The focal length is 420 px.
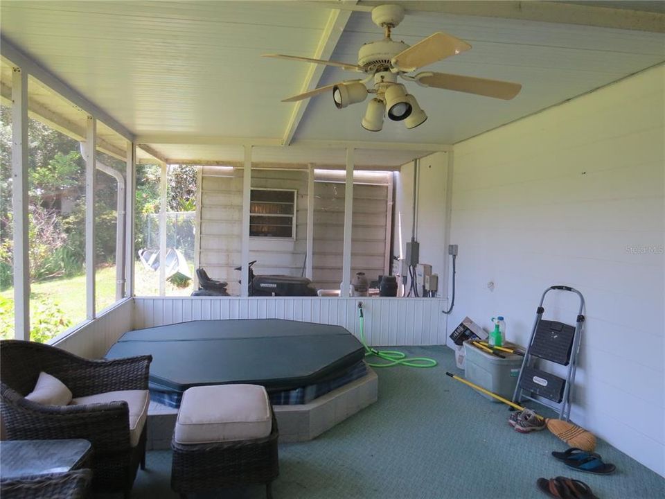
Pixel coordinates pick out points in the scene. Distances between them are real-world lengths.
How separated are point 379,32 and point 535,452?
9.86 ft

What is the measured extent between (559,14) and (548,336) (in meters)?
2.50

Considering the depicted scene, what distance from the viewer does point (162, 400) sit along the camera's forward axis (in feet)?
10.2

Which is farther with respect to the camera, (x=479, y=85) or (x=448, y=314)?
(x=448, y=314)

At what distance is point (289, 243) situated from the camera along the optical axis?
7.87 meters

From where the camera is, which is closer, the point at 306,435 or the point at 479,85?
the point at 479,85

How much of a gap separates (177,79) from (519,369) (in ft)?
12.6

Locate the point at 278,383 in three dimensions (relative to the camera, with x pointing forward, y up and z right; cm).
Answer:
(319, -102, -41)

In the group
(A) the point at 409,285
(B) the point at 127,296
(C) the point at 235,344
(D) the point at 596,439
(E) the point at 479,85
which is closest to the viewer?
(E) the point at 479,85

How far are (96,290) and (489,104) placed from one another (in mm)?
4208

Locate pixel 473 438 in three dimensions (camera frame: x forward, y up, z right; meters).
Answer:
(3.21, -1.44, 1.07)

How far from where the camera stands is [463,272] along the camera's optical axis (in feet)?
17.5

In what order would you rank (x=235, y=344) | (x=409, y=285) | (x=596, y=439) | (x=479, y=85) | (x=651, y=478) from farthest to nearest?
(x=409, y=285)
(x=235, y=344)
(x=596, y=439)
(x=651, y=478)
(x=479, y=85)

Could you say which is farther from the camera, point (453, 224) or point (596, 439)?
point (453, 224)

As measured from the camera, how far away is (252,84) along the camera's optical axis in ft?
11.2

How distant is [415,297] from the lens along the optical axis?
5.74 metres

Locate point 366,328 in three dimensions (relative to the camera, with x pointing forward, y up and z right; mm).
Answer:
(5523, -1041, 441)

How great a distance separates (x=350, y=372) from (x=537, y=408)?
1698 mm

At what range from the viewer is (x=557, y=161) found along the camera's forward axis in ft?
12.2

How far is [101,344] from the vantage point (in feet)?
13.7

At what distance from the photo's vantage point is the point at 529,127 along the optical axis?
4.09 m

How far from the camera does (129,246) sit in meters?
5.34

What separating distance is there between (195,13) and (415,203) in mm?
5150
